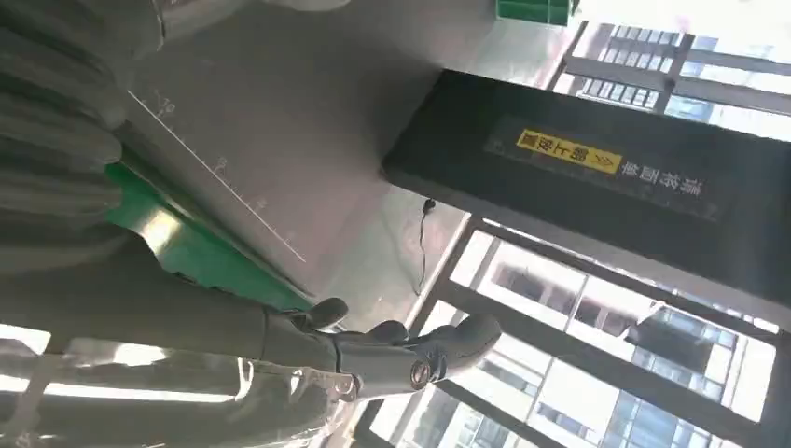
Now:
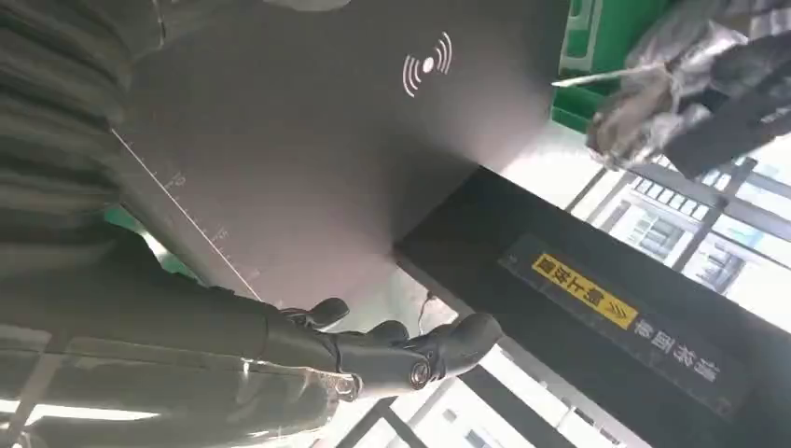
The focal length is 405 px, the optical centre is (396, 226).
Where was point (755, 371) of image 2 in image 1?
[732, 176]
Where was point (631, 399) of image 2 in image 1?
[633, 229]
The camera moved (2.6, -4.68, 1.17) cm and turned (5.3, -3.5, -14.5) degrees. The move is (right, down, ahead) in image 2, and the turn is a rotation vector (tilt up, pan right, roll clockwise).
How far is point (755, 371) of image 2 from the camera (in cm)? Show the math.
Match in image 1: (732, 176)
Lens distortion: small
Corrected for the turn = (732, 176) rotated by (-5.3, 3.5, 14.5) degrees = (774, 305)
Parallax in y = 305 - 371 = -66 px
Pixels from centre = 305 - 226 = 79 px
Depth = (focal length · move down - pixels from centre · move ahead) / parallax = (405 · (-4.68) - 79 · 1.17) / (-66) = (-1895.4 - 92.43) / (-66) = -1987.83 / (-66) = 30.1 cm
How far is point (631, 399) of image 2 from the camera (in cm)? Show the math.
Match in image 1: (633, 229)
Lens distortion: small
Corrected for the turn = (633, 229) rotated by (-5.3, 3.5, 14.5) degrees = (657, 333)
Parallax in y = 333 - 399 = -66 px
Pixels from centre = 333 - 226 = 107 px
Depth = (focal length · move down - pixels from centre · move ahead) / parallax = (405 · (-4.68) - 107 · 1.17) / (-66) = (-1895.4 - 125.19) / (-66) = -2020.59 / (-66) = 30.6 cm
